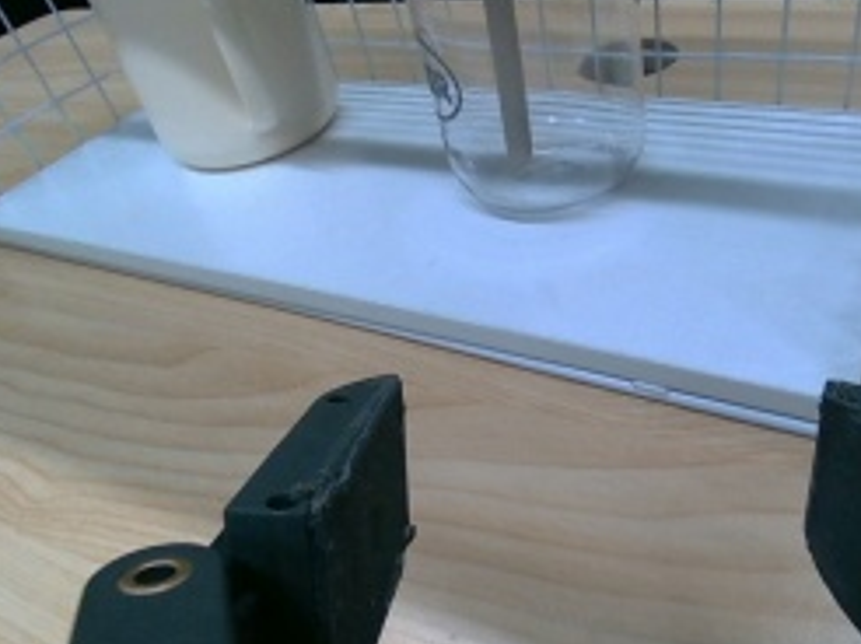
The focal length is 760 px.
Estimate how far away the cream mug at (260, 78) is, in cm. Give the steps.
Physical span ≈ 8.1 cm
Opposite edges: (131, 78), (334, 78)
Apparent span = 334 − 131 = 203 px
Depth = focal length × physical span ÷ apparent span = 760 × 8.1 ÷ 203 = 30.3 cm
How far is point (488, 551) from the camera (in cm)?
19.5
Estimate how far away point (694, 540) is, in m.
0.19
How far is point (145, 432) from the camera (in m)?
0.25
